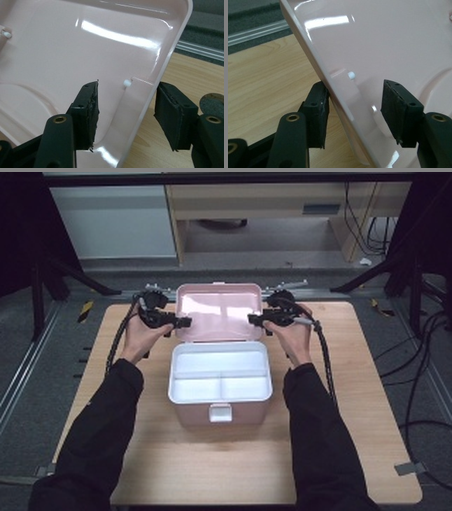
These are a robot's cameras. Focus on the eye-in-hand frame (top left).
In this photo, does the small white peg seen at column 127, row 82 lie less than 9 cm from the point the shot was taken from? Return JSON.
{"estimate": false}
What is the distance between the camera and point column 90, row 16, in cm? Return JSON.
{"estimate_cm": 17.2}
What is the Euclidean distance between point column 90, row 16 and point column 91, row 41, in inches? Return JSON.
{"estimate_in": 1.2}
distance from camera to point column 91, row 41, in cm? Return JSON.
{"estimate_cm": 16.5}
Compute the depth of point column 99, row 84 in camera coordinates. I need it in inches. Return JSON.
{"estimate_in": 5.7}
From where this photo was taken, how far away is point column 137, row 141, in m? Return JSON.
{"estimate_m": 0.218}
